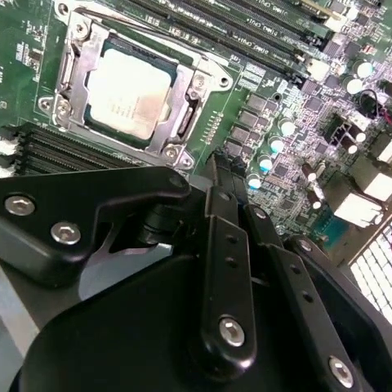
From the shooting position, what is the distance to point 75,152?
212 millimetres

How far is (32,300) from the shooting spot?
2.58 inches

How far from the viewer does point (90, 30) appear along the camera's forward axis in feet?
0.56

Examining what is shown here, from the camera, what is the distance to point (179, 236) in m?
0.11

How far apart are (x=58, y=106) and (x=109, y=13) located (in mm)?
61

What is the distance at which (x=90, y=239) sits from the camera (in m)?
0.07

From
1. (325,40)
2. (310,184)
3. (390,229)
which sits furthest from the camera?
(310,184)

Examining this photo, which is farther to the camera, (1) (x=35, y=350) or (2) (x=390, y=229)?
(2) (x=390, y=229)

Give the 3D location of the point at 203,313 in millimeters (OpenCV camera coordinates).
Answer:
(1, 23, 64)

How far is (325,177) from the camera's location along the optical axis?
21.2 centimetres

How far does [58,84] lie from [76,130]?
0.096 feet

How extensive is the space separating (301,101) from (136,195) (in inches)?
5.23

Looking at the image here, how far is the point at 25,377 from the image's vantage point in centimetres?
4.9

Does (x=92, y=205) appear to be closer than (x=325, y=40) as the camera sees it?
Yes

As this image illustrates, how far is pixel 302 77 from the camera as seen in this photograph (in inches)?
6.59

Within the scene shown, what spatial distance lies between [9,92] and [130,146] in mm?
79

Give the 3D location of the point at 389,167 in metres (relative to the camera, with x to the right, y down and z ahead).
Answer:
(0.112, -0.016, 0.186)
